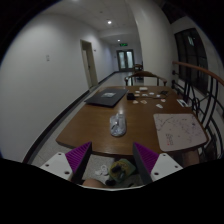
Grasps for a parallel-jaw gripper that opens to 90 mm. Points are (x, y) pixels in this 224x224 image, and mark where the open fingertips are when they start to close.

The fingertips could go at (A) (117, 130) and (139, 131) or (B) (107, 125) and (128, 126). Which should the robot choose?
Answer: B

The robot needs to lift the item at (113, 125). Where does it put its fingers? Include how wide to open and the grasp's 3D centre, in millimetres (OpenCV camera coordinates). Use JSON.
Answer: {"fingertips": [[107, 126], [128, 124]], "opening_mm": 84, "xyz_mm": [24, 57, 357]}

